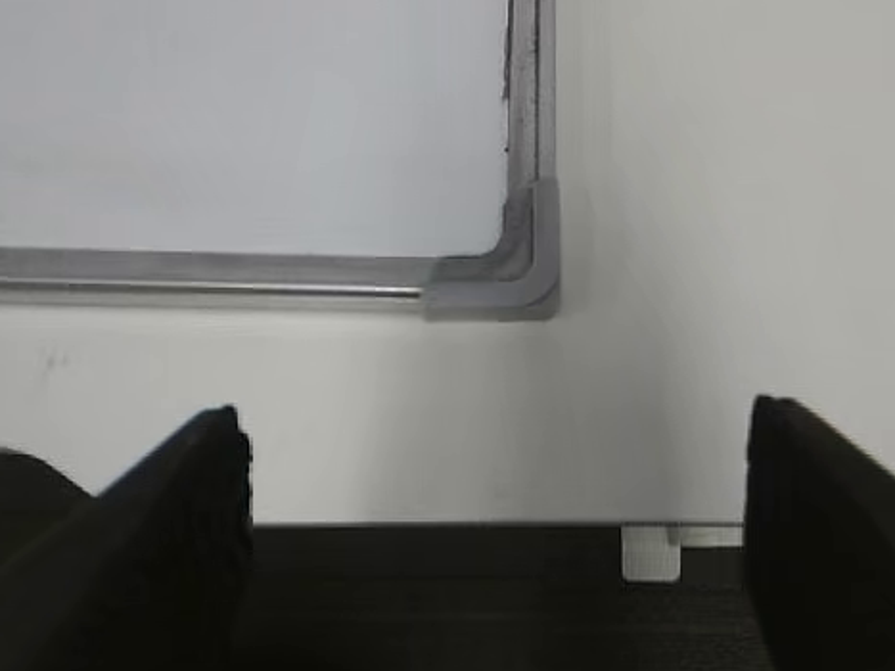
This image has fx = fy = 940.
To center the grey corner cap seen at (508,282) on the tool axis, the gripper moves 0.9 centimetres right and 6.2 centimetres down.
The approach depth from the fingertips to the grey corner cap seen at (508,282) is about 18.9 centimetres.
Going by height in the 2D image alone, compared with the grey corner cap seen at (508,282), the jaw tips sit lower.
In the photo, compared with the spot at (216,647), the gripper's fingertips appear higher.
